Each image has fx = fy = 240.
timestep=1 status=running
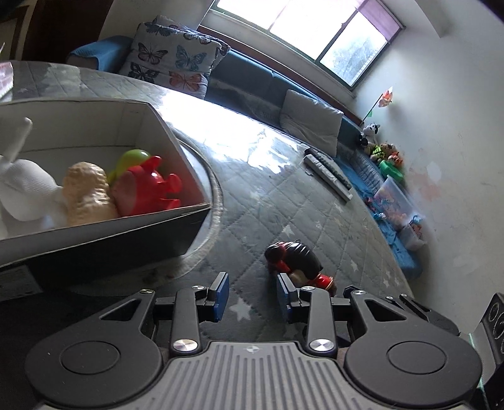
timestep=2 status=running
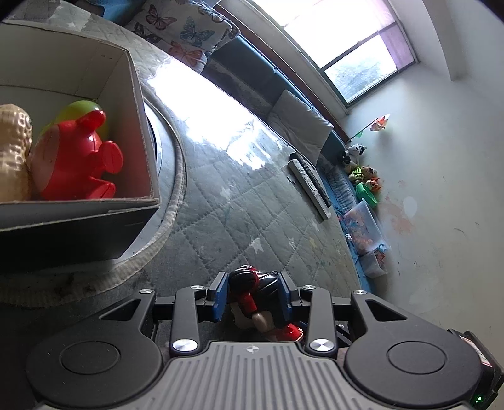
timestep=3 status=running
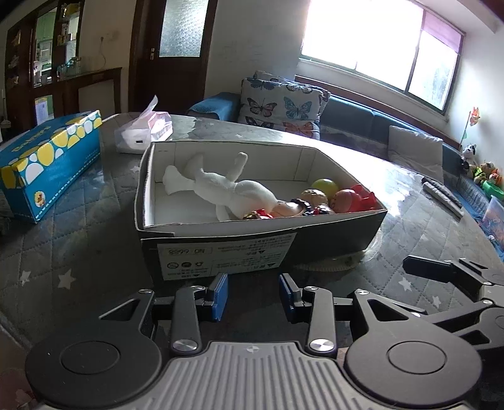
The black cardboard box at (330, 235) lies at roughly 0.23 m from the camera.
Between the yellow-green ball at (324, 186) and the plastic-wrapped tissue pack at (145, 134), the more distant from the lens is the plastic-wrapped tissue pack.
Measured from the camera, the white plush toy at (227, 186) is 0.28 m away.
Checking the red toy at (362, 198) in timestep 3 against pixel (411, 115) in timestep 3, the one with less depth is the red toy at (362, 198) in timestep 3.
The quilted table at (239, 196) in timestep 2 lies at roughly 0.30 m from the camera.
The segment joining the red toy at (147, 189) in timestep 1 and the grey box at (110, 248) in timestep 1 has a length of 0.06 m.
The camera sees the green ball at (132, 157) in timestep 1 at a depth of 0.20 m.
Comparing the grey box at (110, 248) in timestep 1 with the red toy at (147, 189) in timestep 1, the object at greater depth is the red toy.
